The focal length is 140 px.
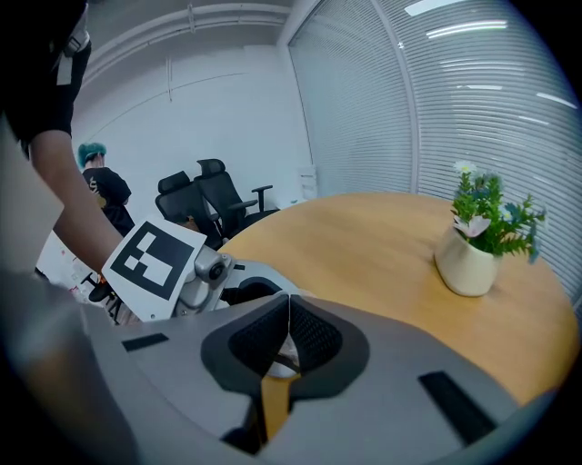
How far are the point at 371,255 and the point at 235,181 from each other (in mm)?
1580

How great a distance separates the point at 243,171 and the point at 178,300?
1.618 metres

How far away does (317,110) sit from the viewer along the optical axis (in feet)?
3.334

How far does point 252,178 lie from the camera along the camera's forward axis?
152.0 centimetres

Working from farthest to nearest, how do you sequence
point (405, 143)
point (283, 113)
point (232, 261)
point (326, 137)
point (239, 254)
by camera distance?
point (283, 113), point (326, 137), point (405, 143), point (239, 254), point (232, 261)

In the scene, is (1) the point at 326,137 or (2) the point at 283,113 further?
(2) the point at 283,113

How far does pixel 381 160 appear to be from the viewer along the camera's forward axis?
738 millimetres

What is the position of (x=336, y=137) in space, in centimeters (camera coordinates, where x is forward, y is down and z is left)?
(98.6, -76.1, -36.7)

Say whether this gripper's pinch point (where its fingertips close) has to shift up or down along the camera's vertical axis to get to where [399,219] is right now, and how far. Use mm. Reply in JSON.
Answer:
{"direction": "up", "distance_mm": 83}

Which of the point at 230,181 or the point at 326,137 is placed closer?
the point at 326,137

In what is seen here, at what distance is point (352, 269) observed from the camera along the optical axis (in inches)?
9.23

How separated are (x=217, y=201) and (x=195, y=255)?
1.192 metres

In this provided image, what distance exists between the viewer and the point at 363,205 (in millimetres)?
497

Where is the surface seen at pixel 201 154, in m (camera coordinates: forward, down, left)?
(1.219, -0.807, 0.989)

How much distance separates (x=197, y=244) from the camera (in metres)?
0.113

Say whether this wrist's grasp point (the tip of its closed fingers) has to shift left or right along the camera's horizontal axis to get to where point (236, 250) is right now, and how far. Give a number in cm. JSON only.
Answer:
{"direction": "left", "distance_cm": 14.5}

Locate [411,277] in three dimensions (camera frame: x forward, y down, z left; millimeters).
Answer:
(184, 83, -203)

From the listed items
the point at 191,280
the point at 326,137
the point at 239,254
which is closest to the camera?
the point at 191,280

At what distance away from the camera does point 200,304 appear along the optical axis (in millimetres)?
95

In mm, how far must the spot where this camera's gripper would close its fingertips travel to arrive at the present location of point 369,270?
187

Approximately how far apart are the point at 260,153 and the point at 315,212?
132.7 cm

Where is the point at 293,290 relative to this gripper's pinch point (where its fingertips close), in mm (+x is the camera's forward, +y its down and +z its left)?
(44, 18, -8)

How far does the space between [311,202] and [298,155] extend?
125.3 cm

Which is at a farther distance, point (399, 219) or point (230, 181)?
point (230, 181)

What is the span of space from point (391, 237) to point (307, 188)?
1.462m

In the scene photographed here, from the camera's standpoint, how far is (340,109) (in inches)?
32.23

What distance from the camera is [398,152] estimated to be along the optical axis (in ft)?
2.010
